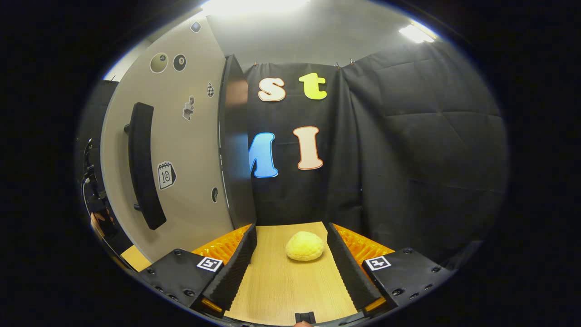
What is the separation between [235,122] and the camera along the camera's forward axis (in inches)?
19.00

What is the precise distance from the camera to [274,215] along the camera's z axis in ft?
2.865

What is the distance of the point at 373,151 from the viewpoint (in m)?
0.733

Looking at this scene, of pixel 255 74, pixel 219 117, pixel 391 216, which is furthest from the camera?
pixel 255 74

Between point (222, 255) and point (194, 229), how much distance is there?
179mm

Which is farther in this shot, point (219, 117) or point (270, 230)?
point (270, 230)

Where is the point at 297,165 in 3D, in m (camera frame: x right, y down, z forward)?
(0.039, -0.009, 0.861)

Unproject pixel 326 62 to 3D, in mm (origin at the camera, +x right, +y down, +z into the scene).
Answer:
(294, -990, 884)

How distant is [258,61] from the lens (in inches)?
33.30

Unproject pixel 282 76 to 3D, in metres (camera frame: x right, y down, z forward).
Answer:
(-0.064, -0.745, 0.856)

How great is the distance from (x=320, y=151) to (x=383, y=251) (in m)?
0.817

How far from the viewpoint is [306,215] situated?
896 mm

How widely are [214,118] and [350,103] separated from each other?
2.736ft

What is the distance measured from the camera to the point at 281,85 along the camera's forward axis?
2.798 ft

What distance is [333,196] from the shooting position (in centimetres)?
88.1

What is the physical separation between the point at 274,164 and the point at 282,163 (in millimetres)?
48

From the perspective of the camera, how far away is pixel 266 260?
49.9 cm

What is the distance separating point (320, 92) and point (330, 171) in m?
0.617

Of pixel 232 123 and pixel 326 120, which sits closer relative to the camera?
pixel 232 123

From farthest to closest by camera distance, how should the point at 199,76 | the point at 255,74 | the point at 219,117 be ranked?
the point at 255,74 → the point at 219,117 → the point at 199,76

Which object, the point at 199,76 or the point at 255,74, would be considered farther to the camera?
the point at 255,74

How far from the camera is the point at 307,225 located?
83.2 centimetres

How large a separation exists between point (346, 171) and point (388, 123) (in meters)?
0.420
